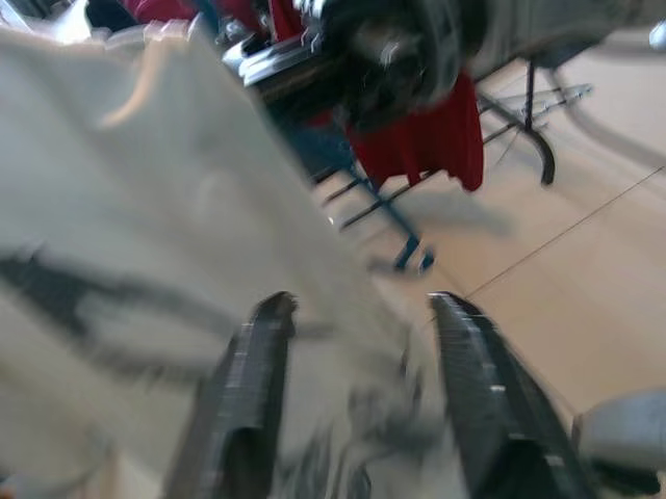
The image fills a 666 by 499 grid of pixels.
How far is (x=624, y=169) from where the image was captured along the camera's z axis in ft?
3.43

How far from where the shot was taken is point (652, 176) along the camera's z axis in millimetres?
1020

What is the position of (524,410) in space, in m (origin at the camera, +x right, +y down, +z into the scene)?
(0.032, 0.027, 0.070)

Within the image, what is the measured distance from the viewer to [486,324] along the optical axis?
0.09 meters

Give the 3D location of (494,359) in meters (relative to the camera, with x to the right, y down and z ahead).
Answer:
(0.031, 0.021, 0.080)

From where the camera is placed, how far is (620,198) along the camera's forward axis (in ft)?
3.35

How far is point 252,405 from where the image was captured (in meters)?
0.07

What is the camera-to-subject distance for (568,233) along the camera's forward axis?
3.327ft

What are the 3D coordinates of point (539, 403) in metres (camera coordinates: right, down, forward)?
(0.036, 0.027, 0.073)

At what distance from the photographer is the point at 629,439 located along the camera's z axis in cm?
46.0

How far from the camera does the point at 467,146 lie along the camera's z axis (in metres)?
0.88

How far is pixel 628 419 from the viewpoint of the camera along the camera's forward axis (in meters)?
0.47
